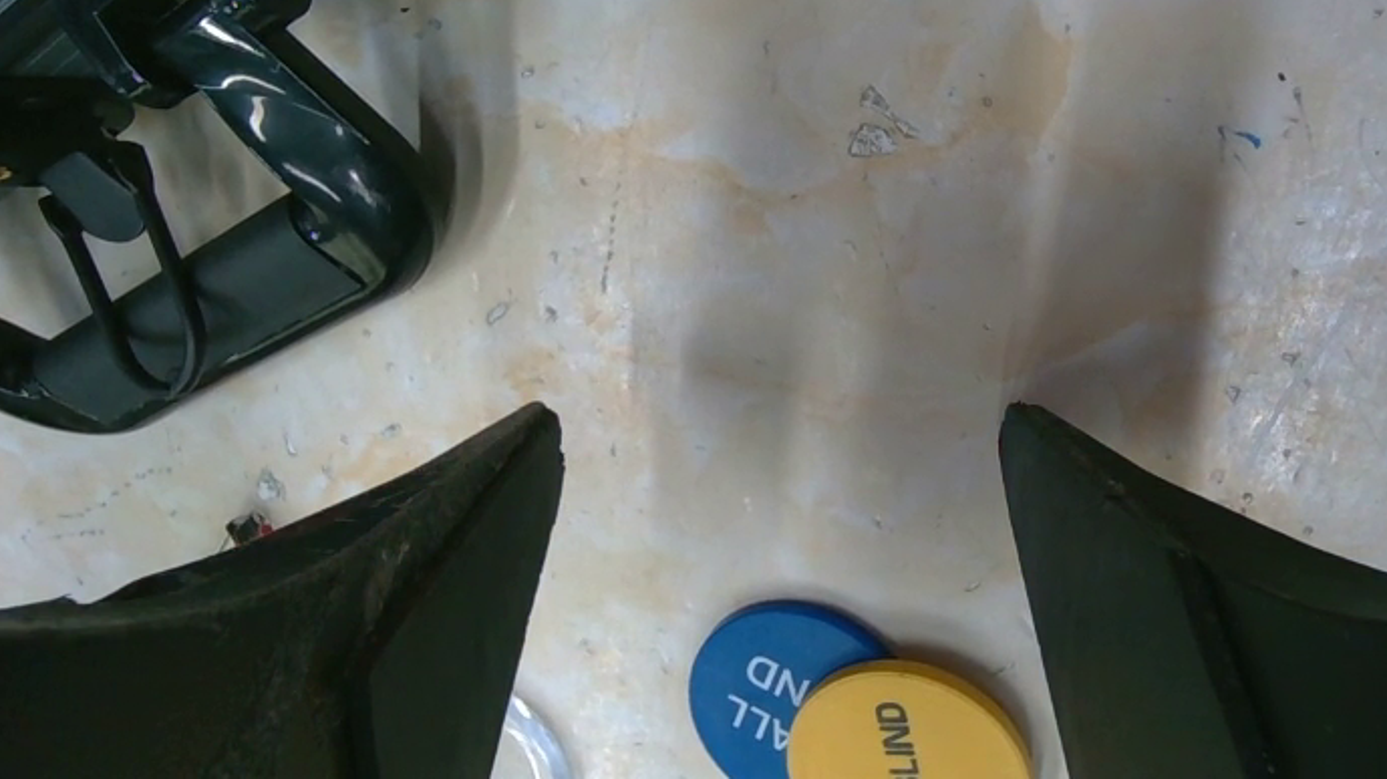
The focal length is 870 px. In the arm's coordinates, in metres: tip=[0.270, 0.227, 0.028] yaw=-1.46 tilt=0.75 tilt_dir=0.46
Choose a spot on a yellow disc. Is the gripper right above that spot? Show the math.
Yellow disc: at (902, 737)
Spot straight below the gripper: (812, 398)
Error right in the picture ≈ 0.020 m
Error up in the picture ≈ -0.065 m
Picture right, in the arm's axes = (cos(yaw), sin(yaw)) = (cos(-1.46), sin(-1.46)) = (0.111, -0.994)
Picture up, in the arm's axes = (-sin(yaw), cos(yaw)) = (0.994, 0.111)
Move = error right · picture right + error up · picture up = 0.020 · (0.111, -0.994) + (-0.065) · (0.994, 0.111) = (-0.062, -0.027) m
Goal = tip + move = (0.270, 0.227) + (-0.062, -0.027) = (0.208, 0.200) m
Length of the move = √((-0.062)² + (-0.027)²) = 0.068 m
Lined up (within 0.02 m)? 0.068 ≥ 0.02, so no
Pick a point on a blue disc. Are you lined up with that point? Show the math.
Blue disc: at (772, 681)
Spot straight below the gripper: (812, 398)
Error right in the picture ≈ -0.008 m
Error up in the picture ≈ -0.061 m
Picture right, in the arm's axes = (cos(yaw), sin(yaw)) = (cos(-1.46), sin(-1.46)) = (0.111, -0.994)
Picture up, in the arm's axes = (-sin(yaw), cos(yaw)) = (0.994, 0.111)
Move = error right · picture right + error up · picture up = -0.008 · (0.111, -0.994) + (-0.061) · (0.994, 0.111) = (-0.062, 0.001) m
Goal = tip + move = (0.270, 0.227) + (-0.062, 0.001) = (0.208, 0.228) m
Length of the move = √((-0.062)² + 0.001²) = 0.062 m
Lined up (within 0.02 m)? 0.062 ≥ 0.02, so no
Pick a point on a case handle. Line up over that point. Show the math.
Case handle: at (260, 276)
Spot straight below the gripper: (812, 398)
Error right in the picture ≈ -0.105 m
Error up in the picture ≈ 0.021 m
Picture right, in the arm's axes = (cos(yaw), sin(yaw)) = (cos(-1.46), sin(-1.46)) = (0.111, -0.994)
Picture up, in the arm's axes = (-sin(yaw), cos(yaw)) = (0.994, 0.111)
Move = error right · picture right + error up · picture up = -0.105 · (0.111, -0.994) + 0.021 · (0.994, 0.111) = (0.009, 0.107) m
Goal = tip + move = (0.270, 0.227) + (0.009, 0.107) = (0.279, 0.334) m
Length of the move = √(0.009² + 0.107²) = 0.107 m
Lined up before the move (within 0.02 m)? 0.107 ≥ 0.02, so no
